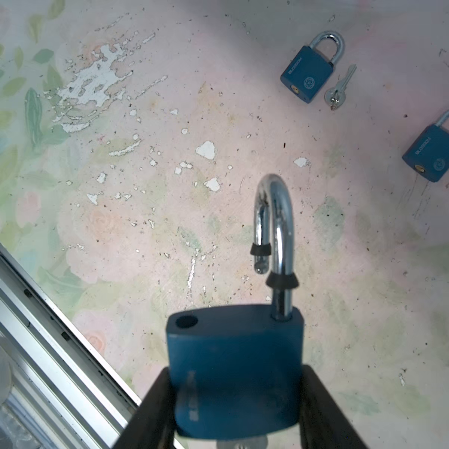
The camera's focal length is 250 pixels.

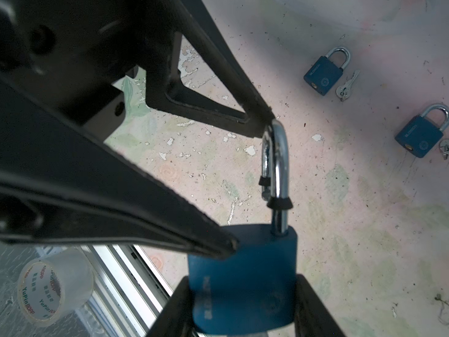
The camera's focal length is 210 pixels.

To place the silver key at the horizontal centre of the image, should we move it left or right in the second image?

left

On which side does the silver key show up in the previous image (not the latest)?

right

